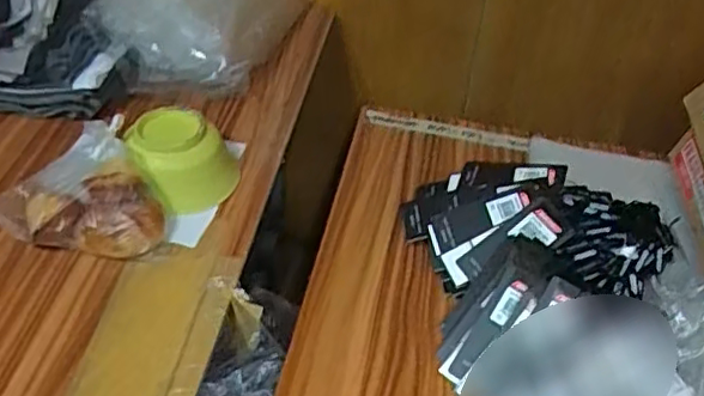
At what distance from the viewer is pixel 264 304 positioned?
27.15 inches

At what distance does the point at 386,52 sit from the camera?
115.1cm

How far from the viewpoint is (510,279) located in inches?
24.58

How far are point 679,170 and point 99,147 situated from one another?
639 mm

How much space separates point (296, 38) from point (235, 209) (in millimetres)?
352

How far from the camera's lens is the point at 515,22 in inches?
42.81

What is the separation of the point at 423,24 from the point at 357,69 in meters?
0.147

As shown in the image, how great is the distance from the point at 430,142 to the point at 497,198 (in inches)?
7.16

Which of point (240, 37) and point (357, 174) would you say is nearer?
point (357, 174)

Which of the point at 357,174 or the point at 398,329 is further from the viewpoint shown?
the point at 357,174

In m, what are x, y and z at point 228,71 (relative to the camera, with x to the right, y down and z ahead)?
(-0.149, -0.153, 0.859)

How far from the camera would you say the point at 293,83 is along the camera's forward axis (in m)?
0.975

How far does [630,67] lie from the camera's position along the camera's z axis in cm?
111.2

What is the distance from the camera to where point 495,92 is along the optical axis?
3.762ft

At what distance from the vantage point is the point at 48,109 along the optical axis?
84.9 centimetres

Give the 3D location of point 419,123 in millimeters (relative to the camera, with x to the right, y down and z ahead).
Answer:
(86, -94, 896)

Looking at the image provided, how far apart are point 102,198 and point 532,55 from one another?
0.711m

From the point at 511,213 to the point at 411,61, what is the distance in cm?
51.0

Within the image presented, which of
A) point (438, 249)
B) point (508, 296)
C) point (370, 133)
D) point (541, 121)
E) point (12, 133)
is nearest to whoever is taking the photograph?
point (508, 296)

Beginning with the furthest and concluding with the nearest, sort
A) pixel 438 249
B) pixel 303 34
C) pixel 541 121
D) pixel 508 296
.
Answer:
pixel 541 121 → pixel 303 34 → pixel 438 249 → pixel 508 296

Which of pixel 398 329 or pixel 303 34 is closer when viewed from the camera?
pixel 398 329

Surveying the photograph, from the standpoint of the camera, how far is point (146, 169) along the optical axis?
729 millimetres

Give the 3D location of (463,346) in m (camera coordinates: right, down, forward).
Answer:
(0.097, 0.128, 0.612)
